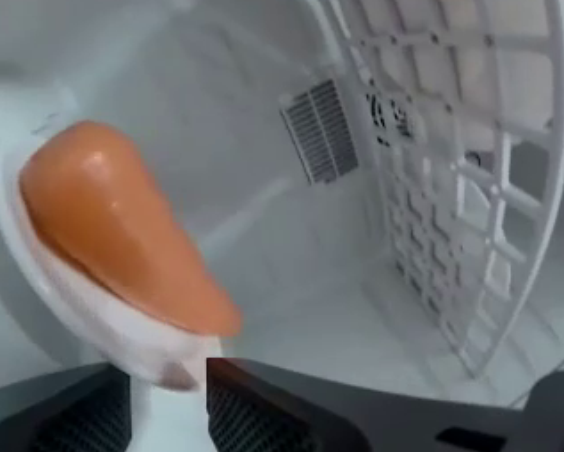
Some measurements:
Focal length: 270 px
Q: How far away from the viewer does the surface at x=342, y=333 sit? A rough figure will do. Answer in a sentence.
A: From where the picture was taken, the surface at x=342, y=333 is about 28 centimetres away.
Q: Along the viewing direction, how far away is the surface at x=241, y=80? A rough figure will do. Answer in a sentence.
A: The depth of the surface at x=241, y=80 is 17 centimetres.
Q: Work out how far the surface at x=246, y=312 is from the carrot at x=118, y=237. A rough figure will do. Answer in a sentence.
A: The vector from the surface at x=246, y=312 to the carrot at x=118, y=237 has a length of 22 centimetres.
Q: Estimate how far from the lens the carrot at x=118, y=237 is. A rough figure will do. Answer in a sentence.
A: Along the camera's viewing axis, the carrot at x=118, y=237 is 8 centimetres out.
Q: Say which is more distant from the camera: the surface at x=47, y=118 or the surface at x=237, y=262. Answer in a sentence.
A: When the surface at x=47, y=118 and the surface at x=237, y=262 are compared by camera distance, the farther is the surface at x=237, y=262.
Q: Check which of the surface at x=267, y=387 and the surface at x=246, y=312 is farther from the camera. Answer in a sentence.
A: Of the pair the surface at x=267, y=387 and the surface at x=246, y=312, the one farther out is the surface at x=246, y=312.
Q: From where this photo was taken, how far away is the surface at x=41, y=182? A rough figure will do. Answer in a sentence.
A: The camera depth at the surface at x=41, y=182 is 6 centimetres.
